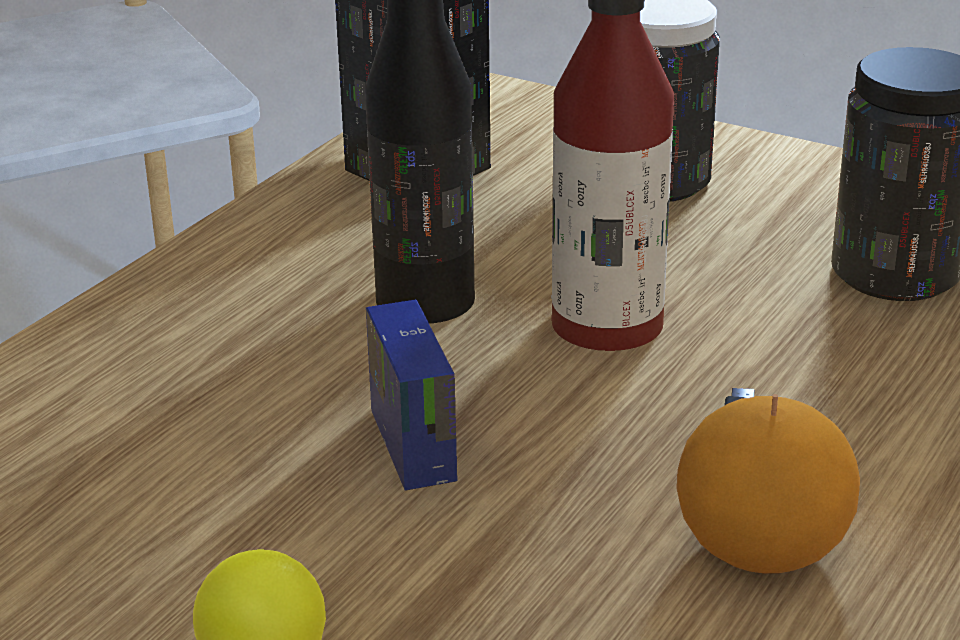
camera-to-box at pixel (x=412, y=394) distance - 823 mm
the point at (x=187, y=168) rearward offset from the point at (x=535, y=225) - 1727 mm
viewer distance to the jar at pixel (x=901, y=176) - 964 mm
